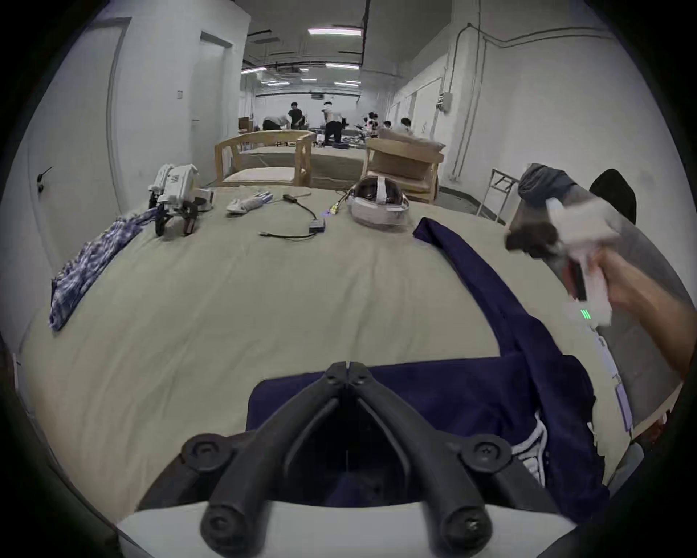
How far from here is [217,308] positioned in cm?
29.1

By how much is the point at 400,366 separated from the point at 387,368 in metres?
0.018

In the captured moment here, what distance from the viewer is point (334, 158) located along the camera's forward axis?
159.1cm

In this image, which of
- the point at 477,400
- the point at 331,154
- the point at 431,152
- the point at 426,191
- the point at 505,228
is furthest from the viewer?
the point at 331,154

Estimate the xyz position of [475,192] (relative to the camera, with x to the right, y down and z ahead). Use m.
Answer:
(2.241, -1.551, 3.016)

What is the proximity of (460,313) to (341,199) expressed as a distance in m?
0.535

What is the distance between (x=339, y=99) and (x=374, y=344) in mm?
7791

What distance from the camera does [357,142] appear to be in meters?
4.245

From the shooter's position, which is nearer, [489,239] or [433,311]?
[433,311]

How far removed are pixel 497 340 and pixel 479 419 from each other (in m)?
0.178

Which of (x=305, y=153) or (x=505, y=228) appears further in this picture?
(x=305, y=153)

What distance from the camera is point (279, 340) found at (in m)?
0.268

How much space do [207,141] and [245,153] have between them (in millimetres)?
1335

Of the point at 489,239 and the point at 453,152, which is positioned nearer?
the point at 489,239

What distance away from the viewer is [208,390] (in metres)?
0.193

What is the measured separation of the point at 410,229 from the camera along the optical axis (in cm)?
59.2

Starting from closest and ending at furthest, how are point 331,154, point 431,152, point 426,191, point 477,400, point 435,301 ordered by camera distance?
point 477,400 < point 435,301 < point 431,152 < point 426,191 < point 331,154

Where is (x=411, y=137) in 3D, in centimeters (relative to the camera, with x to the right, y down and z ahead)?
(38.2, -87.2, 103.3)

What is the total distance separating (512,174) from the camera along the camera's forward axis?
2.039 m

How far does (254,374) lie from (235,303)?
13.3 centimetres

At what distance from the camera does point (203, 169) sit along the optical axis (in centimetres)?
212.5

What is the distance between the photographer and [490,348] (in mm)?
290

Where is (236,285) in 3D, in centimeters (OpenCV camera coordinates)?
(-20.0, 1.0, 33.5)
